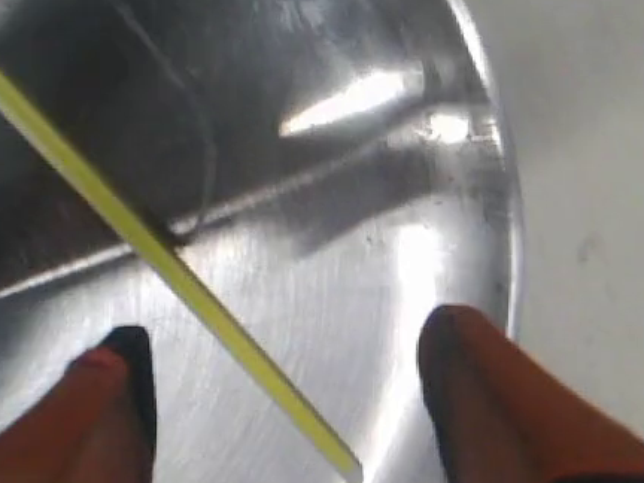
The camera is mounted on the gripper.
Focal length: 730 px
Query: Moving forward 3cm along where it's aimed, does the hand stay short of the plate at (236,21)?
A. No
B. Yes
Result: B
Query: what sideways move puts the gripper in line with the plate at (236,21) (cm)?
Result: 1.2cm to the left
